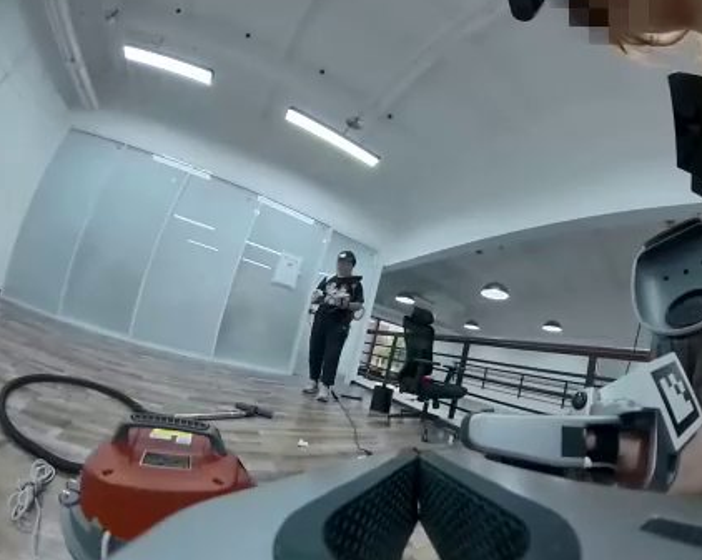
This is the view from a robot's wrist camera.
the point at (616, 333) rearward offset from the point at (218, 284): 0.55 m
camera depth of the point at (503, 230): 2.49 m
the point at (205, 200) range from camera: 3.56 m
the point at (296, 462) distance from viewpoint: 1.11 m
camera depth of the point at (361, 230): 4.55 m
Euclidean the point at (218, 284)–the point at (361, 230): 2.46 m
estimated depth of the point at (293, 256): 4.03 m
